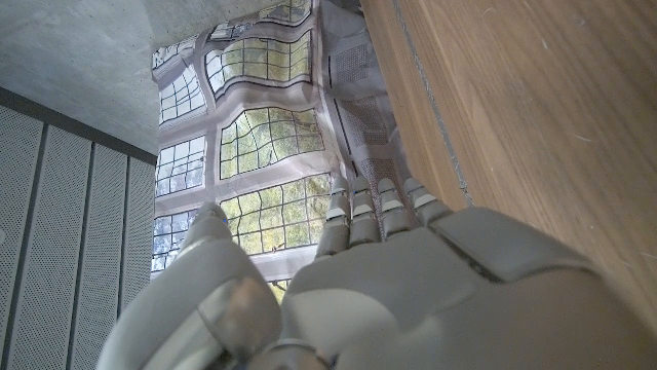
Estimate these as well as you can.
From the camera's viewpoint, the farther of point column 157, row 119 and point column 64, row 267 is point column 157, row 119.
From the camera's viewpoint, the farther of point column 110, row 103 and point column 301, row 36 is point column 110, row 103.
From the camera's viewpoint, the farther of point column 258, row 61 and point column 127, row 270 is point column 127, row 270.
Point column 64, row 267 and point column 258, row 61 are 1299 mm apart.
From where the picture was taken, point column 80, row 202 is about 1200 mm away.
